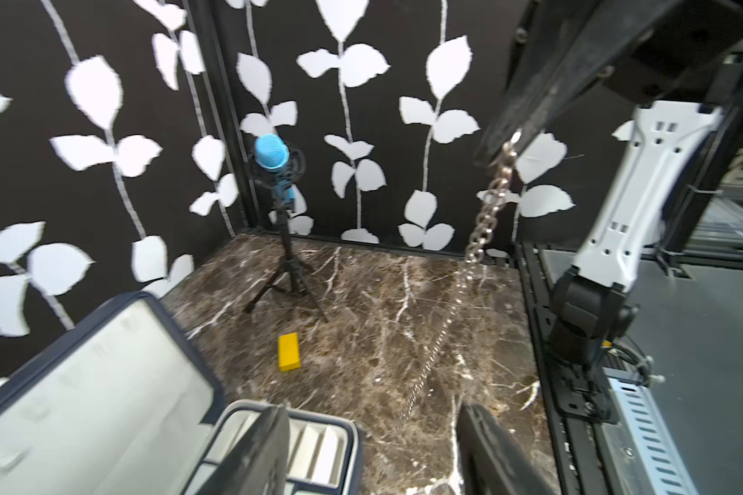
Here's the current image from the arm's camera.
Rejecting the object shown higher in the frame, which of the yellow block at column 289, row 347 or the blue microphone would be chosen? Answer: The yellow block.
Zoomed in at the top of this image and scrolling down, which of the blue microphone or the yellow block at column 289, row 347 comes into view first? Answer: The blue microphone.
